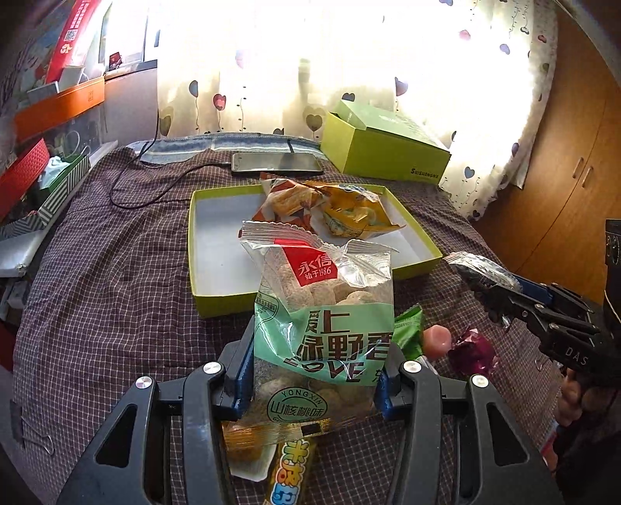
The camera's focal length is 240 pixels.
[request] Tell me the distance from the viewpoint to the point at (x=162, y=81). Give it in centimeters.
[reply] Depth: 32.9 cm.
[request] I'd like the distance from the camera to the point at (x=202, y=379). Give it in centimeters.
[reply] 6.8 cm or so.
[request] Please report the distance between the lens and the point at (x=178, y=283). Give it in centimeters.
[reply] It's 20.7 cm away.
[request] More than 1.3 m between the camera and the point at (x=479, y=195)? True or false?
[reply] False
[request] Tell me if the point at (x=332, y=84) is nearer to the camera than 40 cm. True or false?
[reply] False
